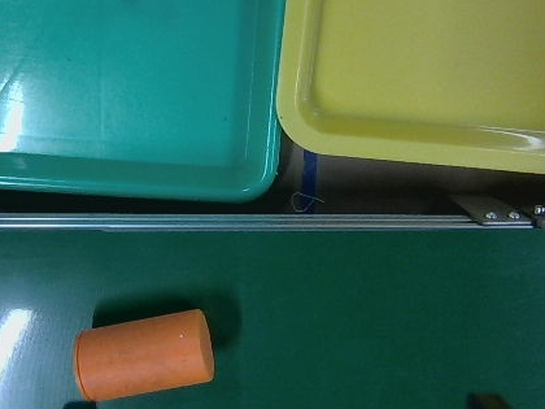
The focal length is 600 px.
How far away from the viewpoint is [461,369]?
41.5 cm

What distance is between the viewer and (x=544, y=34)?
1.386 feet

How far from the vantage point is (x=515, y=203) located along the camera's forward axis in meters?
0.460

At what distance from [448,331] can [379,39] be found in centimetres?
20.1

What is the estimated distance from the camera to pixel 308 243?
1.257ft

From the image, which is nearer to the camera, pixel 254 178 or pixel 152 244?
pixel 152 244

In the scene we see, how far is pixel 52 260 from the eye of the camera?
0.375 m

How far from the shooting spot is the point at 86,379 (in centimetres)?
36.9

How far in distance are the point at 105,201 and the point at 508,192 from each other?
0.297 m

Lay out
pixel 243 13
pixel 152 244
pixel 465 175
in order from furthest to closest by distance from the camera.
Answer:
pixel 465 175 > pixel 243 13 > pixel 152 244

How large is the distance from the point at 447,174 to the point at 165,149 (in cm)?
20.6

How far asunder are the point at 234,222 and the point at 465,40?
203 millimetres

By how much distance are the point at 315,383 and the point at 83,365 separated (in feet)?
0.505

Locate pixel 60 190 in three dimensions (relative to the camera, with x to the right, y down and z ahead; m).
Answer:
(-0.147, -0.010, 0.410)

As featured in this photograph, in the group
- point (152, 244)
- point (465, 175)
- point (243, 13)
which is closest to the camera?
point (152, 244)

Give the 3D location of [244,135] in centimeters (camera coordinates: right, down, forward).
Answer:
(-2.0, -4.9, 43.0)

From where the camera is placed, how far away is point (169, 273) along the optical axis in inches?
15.10

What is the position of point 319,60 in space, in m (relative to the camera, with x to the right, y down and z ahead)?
(0.032, -0.100, 0.418)

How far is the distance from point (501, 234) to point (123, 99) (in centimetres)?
26.6

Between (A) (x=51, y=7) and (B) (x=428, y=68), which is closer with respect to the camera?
(A) (x=51, y=7)

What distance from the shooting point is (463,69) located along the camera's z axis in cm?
42.7

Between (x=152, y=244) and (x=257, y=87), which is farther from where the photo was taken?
(x=257, y=87)

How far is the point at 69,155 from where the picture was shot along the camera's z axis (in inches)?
16.82
